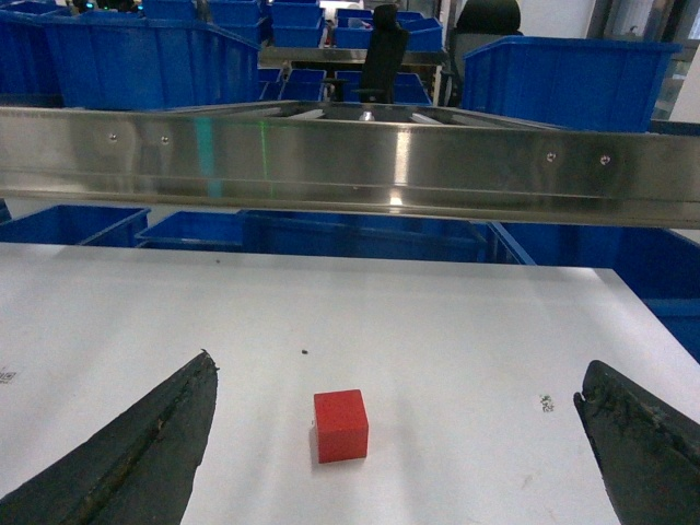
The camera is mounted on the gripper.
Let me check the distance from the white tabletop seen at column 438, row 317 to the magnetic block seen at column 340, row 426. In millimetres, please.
Straight line: 205mm.
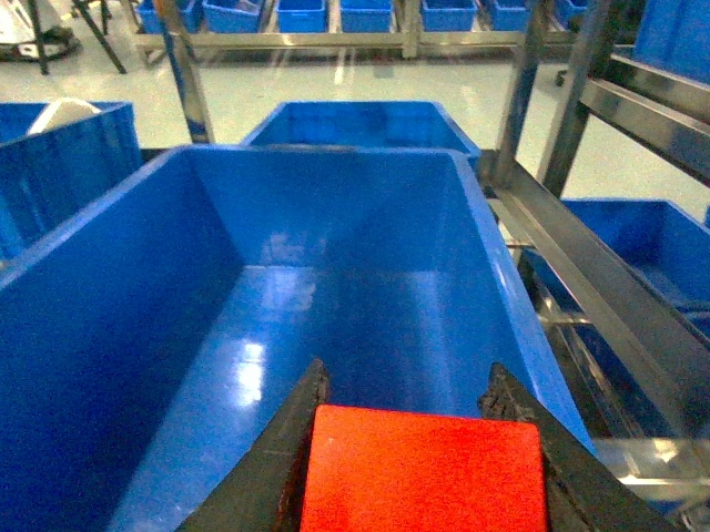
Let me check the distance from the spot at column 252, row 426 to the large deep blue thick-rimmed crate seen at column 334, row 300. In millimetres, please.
Straight line: 199mm.
